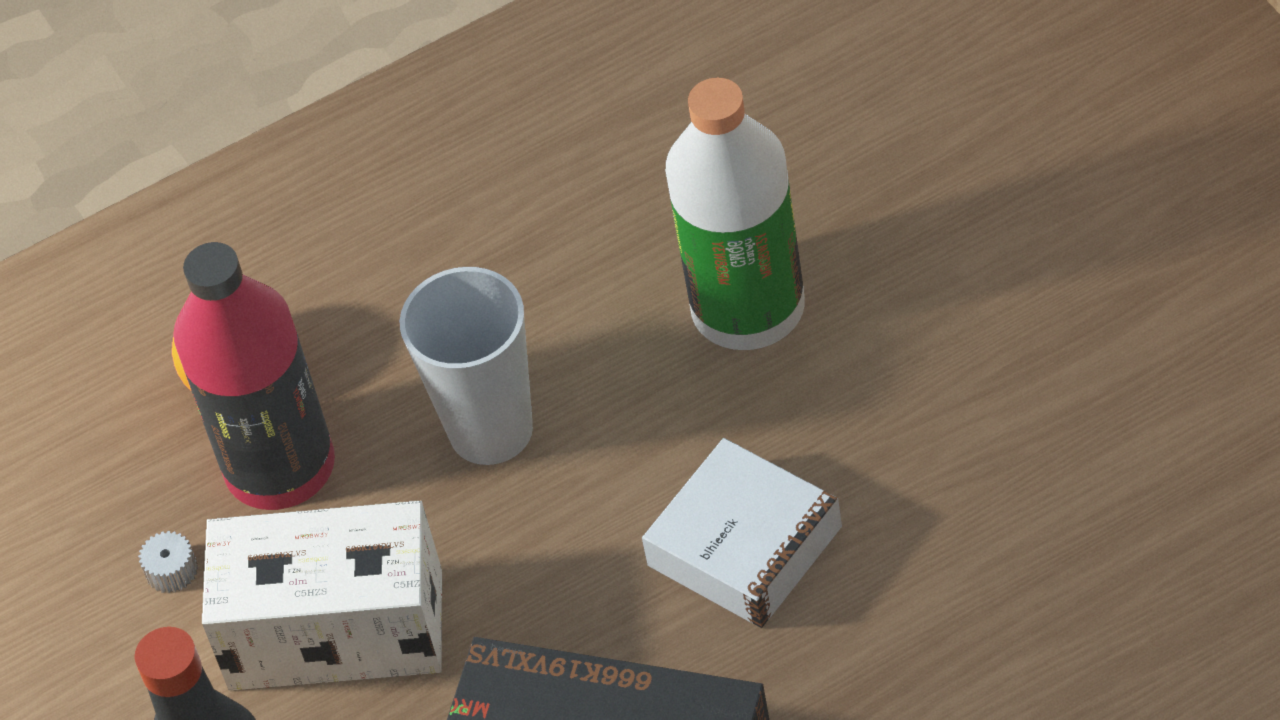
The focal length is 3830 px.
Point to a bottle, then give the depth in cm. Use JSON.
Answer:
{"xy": [734, 222], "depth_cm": 212.9}

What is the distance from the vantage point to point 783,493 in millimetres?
2128

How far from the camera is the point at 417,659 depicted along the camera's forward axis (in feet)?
6.920

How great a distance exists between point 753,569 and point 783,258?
189 mm

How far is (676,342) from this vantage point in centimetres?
223.6

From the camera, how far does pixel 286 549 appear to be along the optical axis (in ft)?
6.873

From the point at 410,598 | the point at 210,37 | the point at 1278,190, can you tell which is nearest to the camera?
the point at 410,598

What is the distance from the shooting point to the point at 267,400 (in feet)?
6.948

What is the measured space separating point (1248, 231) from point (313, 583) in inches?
23.17

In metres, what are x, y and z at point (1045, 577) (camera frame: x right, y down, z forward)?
(0.224, 0.120, 2.112)

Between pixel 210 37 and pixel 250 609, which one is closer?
pixel 250 609

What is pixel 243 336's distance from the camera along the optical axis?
2.084 metres

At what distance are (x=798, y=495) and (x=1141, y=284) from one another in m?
0.254

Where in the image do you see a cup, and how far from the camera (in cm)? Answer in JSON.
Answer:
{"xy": [472, 360], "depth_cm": 220.0}

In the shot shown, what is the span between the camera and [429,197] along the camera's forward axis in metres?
2.321

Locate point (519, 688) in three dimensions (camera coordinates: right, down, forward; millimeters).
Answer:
(-64, 175, 2041)

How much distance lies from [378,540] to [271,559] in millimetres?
60

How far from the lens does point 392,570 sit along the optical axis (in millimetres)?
2079
